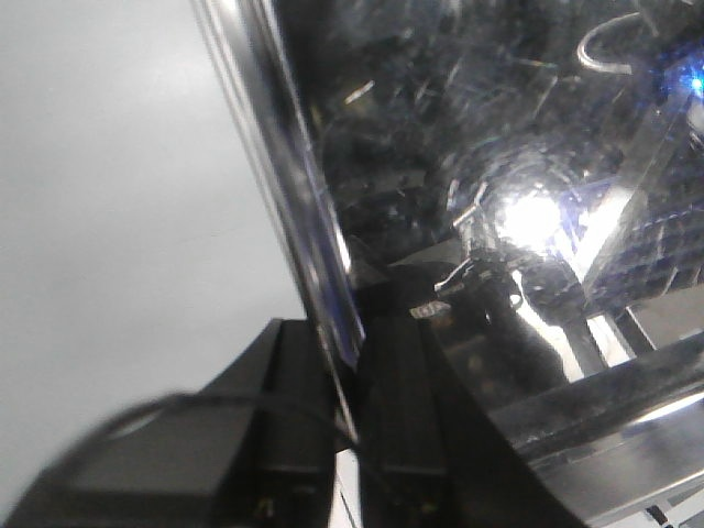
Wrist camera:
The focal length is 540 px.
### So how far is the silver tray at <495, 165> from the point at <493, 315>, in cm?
about 4.2 cm

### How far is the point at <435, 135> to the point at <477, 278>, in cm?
about 4.1 cm

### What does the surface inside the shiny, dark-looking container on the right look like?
It is glossy and reflective, with fine scratches and bright glints of light.

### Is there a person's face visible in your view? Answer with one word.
No

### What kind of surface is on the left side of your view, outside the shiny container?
A plain, smooth grey surface

